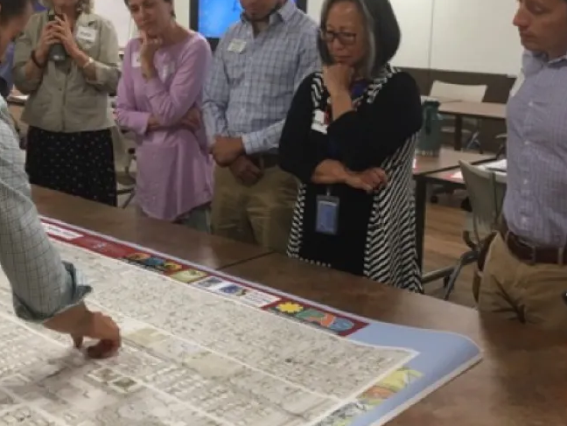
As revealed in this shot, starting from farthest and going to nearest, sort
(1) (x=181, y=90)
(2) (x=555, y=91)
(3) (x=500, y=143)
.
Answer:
(3) (x=500, y=143), (1) (x=181, y=90), (2) (x=555, y=91)

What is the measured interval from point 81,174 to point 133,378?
2.01 meters

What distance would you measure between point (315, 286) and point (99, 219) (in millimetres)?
756

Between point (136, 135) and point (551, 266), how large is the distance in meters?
1.66

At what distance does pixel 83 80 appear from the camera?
3.09m

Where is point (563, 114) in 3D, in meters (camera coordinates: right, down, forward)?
(0.64, -0.23, 1.88)

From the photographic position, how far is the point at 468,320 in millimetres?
1651

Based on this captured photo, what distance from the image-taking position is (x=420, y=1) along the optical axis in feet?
28.3

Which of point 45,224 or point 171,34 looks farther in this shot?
point 171,34

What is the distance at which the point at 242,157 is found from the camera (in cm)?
258

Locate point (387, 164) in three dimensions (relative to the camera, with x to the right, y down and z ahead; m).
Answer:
(0.27, -0.13, 2.13)

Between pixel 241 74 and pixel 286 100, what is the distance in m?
0.18

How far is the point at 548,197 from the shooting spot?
6.35 ft

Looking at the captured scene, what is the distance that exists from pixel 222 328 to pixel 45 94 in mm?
1890

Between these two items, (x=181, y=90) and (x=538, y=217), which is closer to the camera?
(x=538, y=217)

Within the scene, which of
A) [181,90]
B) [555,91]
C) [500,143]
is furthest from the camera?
[500,143]

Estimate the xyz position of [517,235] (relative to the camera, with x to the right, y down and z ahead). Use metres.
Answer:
(0.58, 0.05, 2.04)

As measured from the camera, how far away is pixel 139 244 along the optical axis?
203 centimetres

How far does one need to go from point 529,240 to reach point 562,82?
0.39 meters

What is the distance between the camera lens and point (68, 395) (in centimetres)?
128

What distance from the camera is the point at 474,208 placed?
355cm

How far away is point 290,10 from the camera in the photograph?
2.66m

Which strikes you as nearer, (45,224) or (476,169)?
(45,224)
